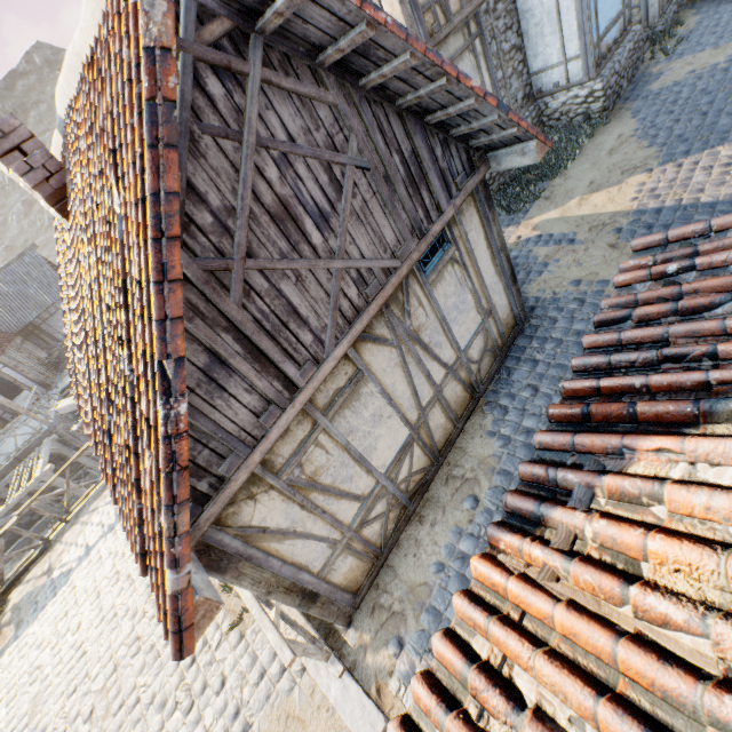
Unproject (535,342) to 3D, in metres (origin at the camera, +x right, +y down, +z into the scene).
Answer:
(2.96, -0.41, 6.38)

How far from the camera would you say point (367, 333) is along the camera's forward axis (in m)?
4.23

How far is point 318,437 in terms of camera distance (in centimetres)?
402

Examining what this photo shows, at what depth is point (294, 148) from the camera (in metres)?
2.95

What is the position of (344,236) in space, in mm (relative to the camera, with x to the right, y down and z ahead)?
(-198, -1216, 3428)

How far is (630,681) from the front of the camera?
1172mm

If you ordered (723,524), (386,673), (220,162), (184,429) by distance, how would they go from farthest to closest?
(386,673), (220,162), (184,429), (723,524)

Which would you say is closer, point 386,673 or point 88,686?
point 386,673

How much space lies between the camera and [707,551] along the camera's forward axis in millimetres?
1232

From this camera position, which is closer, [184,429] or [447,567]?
[184,429]

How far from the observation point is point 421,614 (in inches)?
179

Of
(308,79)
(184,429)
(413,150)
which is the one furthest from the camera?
(413,150)

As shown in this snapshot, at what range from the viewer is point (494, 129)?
13.2 feet

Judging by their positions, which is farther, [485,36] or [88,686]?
[485,36]

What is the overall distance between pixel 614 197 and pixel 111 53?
29.4ft

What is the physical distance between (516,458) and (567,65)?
35.7 feet

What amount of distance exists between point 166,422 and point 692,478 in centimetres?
251

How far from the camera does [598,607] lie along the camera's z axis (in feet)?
4.49

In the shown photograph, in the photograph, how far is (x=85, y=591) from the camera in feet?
26.6

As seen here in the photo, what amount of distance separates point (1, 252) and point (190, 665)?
90935 mm

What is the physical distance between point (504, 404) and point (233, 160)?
16.4ft

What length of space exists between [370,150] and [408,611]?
5.32m

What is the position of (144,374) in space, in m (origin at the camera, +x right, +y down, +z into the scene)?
(-1.40, 0.05, 2.31)
